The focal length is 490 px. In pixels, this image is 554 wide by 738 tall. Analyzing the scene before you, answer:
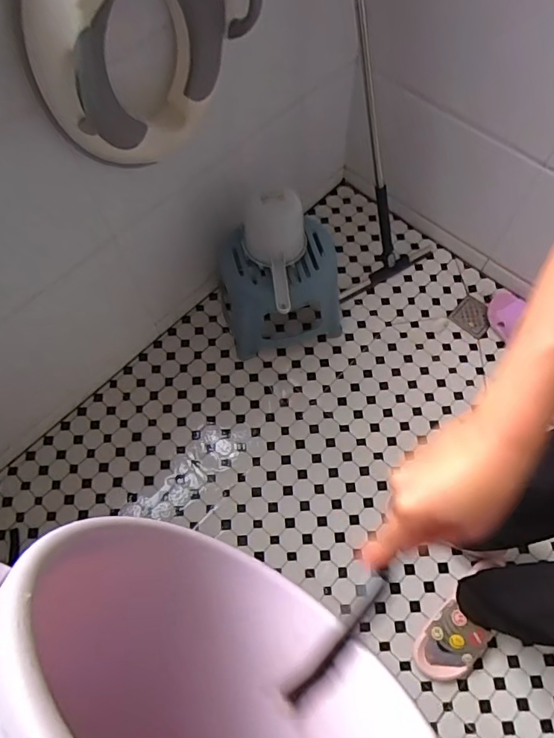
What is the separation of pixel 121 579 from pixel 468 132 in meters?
1.27

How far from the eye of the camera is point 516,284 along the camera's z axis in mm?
1332

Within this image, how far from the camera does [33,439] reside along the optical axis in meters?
1.18

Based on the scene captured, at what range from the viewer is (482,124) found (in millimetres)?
1203

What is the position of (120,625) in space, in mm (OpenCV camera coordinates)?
(-109, 179, 339)

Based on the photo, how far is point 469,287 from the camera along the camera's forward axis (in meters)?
1.37

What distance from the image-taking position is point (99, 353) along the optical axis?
3.977ft

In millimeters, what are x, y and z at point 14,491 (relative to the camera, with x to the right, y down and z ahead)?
(-603, 281, 1120)

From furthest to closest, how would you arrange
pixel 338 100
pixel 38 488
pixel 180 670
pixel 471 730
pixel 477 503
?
pixel 338 100, pixel 38 488, pixel 471 730, pixel 180 670, pixel 477 503

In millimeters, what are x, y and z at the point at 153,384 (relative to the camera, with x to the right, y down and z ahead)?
(-309, 39, 1224)

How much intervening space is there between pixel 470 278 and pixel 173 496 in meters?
1.15

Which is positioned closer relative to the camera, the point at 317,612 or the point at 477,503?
the point at 477,503

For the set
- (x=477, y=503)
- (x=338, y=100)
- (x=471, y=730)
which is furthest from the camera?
(x=338, y=100)

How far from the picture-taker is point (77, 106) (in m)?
0.66

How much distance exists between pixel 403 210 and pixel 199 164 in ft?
2.24

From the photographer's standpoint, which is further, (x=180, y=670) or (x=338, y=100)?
(x=338, y=100)

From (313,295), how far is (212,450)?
0.69 meters

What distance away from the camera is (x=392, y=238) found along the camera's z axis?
55.92 inches

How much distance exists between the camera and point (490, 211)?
4.239 feet

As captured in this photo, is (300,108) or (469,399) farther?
(300,108)

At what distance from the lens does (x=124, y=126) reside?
2.431 feet

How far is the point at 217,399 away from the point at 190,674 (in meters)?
0.28

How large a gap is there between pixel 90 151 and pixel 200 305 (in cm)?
59.7
